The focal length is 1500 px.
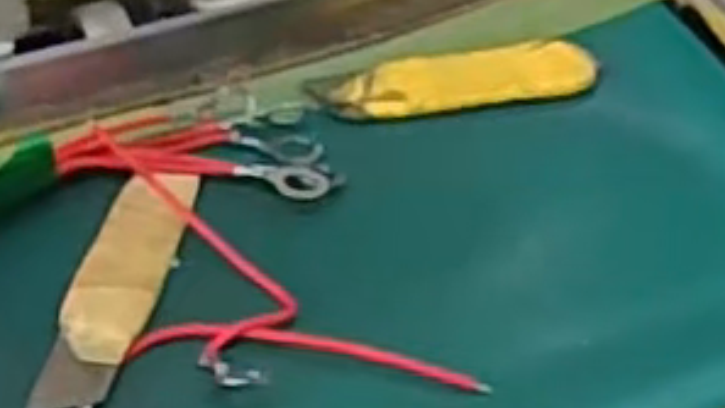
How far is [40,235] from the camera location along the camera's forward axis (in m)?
0.414

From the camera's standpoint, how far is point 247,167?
1.443 ft

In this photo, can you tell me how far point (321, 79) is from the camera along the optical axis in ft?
1.563

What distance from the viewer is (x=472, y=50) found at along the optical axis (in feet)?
1.609

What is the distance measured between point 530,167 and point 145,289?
0.127 metres

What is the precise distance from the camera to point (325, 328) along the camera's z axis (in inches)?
15.82

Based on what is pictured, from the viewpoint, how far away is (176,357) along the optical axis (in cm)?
38.7

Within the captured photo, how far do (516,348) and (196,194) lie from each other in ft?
0.336

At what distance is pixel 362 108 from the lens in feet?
1.536

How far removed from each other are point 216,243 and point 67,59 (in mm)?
78

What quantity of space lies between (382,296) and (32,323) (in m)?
0.094

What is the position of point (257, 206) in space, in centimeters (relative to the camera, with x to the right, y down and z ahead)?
(-3.0, 0.1, 43.0)

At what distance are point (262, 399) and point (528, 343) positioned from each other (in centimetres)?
7.5

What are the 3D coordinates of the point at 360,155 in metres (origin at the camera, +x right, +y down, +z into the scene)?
(-0.001, -0.015, 0.454)

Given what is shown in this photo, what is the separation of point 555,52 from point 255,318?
15.3 cm

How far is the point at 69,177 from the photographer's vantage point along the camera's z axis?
16.78 inches

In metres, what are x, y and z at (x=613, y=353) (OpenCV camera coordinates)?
(0.068, 0.040, 0.406)

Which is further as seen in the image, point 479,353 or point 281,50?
point 281,50

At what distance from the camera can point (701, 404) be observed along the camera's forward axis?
39.6cm

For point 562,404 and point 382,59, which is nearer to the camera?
point 562,404

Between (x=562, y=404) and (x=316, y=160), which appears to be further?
(x=316, y=160)
